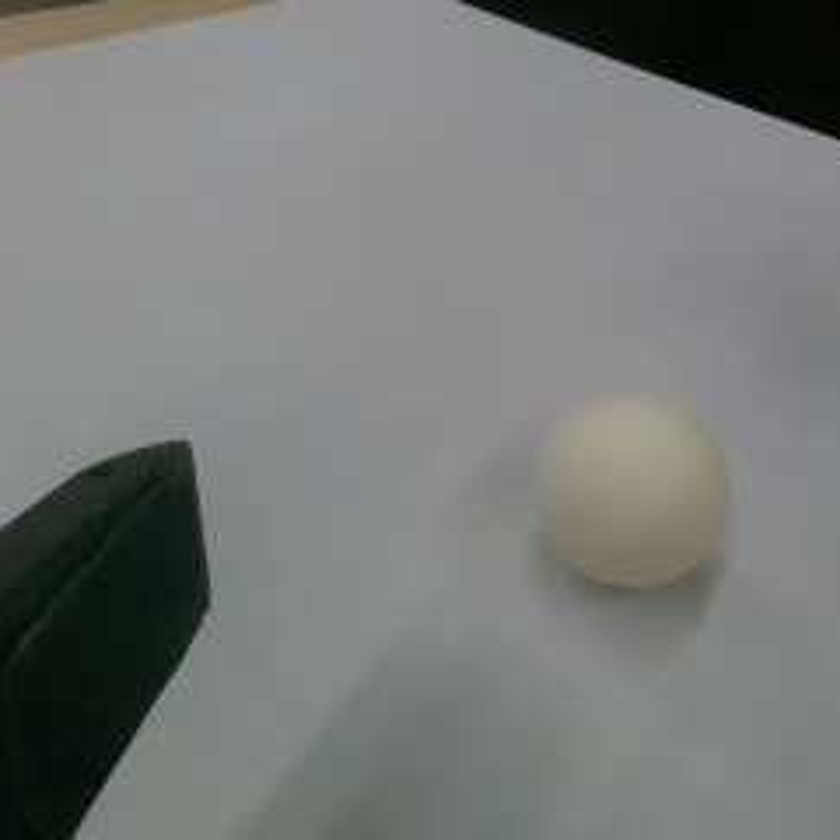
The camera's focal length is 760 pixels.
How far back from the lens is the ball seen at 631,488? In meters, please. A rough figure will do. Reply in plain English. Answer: In this image, the depth of the ball seen at 631,488 is roughly 0.14 meters.
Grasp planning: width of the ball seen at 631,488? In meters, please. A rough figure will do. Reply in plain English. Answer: The width across the ball seen at 631,488 works out to 0.04 meters.
